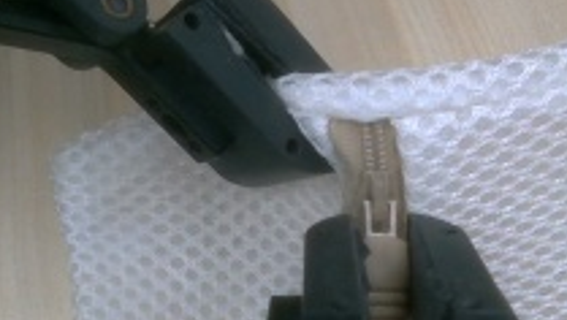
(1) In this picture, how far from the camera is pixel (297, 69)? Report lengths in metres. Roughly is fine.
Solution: 0.11
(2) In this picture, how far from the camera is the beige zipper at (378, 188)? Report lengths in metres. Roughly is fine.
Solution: 0.10
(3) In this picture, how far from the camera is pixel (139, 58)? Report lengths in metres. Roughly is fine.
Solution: 0.11
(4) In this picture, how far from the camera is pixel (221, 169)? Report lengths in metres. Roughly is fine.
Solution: 0.13
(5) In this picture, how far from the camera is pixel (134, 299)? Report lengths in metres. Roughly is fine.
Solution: 0.14
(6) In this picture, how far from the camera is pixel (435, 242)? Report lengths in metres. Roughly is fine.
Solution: 0.08
